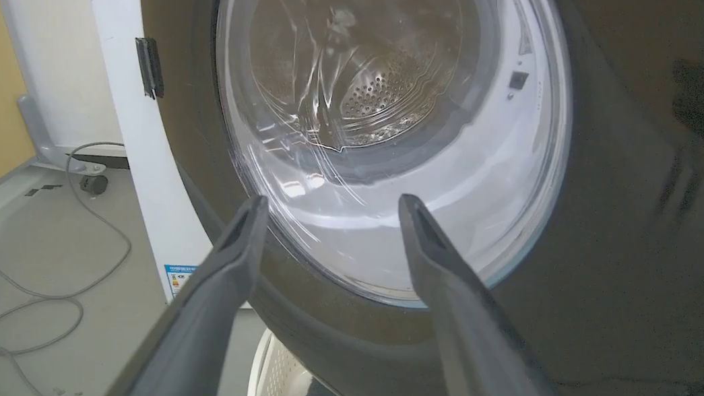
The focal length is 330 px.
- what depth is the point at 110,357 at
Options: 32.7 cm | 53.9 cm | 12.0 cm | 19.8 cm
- 53.9 cm
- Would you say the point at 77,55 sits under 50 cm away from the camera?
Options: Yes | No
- No
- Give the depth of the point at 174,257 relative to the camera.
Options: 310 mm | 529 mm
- 529 mm
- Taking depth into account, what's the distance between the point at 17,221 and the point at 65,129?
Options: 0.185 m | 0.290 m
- 0.290 m
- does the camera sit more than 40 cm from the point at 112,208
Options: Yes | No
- Yes
